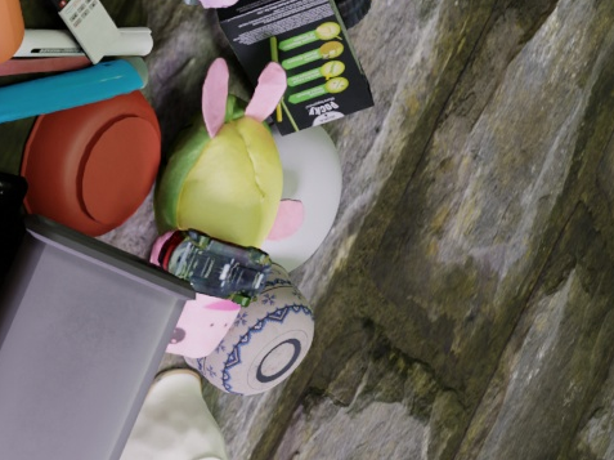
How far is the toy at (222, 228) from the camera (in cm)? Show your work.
Opposite edges: (275, 61), (166, 352)
Real size ≈ 23.2 cm
Apparent size = sqrt((275 - 166)^2 + (352 - 61)^2) = 311 px
Focal length ≈ 1180 px
Depth = focal length * real size / apparent size = 1180 * 23.2 / 311 = 88.0 cm
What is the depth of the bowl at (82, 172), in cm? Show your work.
Opposite edges: (95, 102), (95, 236)
Real size ≈ 9.2 cm
Apparent size = 236 - 102 = 134 px
Depth = focal length * real size / apparent size = 1180 * 9.2 / 134 = 81.0 cm
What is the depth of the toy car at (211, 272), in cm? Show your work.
Opposite edges: (156, 252), (266, 285)
Real size ≈ 7.9 cm
Apparent size = sqrt((266 - 156)^2 + (285 - 252)^2) = 115 px
Depth = focal length * real size / apparent size = 1180 * 7.9 / 115 = 81.1 cm
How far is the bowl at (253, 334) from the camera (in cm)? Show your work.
Opposite edges: (300, 291), (217, 388)
Real size ≈ 10.7 cm
Apparent size = sqrt((300 - 217)^2 + (388 - 291)^2) = 128 px
Depth = focal length * real size / apparent size = 1180 * 10.7 / 128 = 98.6 cm
